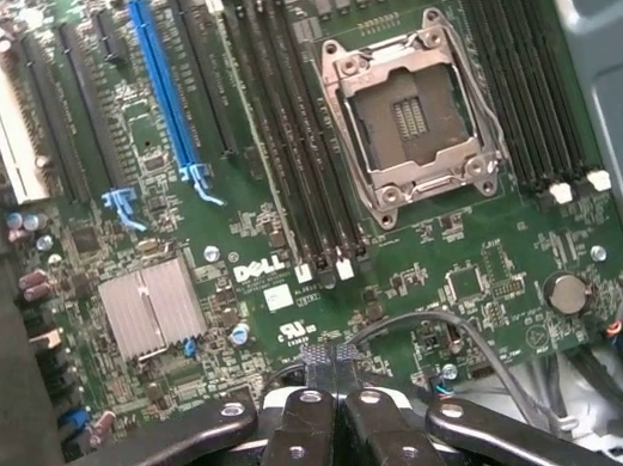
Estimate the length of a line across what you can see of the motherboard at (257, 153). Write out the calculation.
True span ≈ 30.8 cm
Endpoints: (4, 219), (573, 73)
Span in the image = √((573 − 4)² + (219 − 73)²) = 587 px
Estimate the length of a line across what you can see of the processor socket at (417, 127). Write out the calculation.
True span ≈ 8.4 cm
Endpoints: (388, 39), (439, 192)
Span in the image = √((439 − 388)² + (192 − 39)²) = 161 px
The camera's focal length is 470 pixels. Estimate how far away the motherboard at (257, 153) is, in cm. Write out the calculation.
Depth = focal length × true span / span in the image = 470 × 30.8 / 587 = 24.7 cm
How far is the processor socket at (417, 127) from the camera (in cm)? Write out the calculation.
Depth = focal length × true span / span in the image = 470 × 8.4 / 161 = 24.5 cm
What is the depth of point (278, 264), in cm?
24.9
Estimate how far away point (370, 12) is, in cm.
24.7
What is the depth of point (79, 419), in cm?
24.6
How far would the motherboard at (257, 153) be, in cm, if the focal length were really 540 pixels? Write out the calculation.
Depth = focal length × true span / span in the image = 540 × 30.8 / 587 = 28.3 cm
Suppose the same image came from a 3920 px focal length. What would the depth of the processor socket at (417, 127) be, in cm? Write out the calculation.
Depth = focal length × true span / span in the image = 3920 × 8.4 / 161 = 204.5 cm
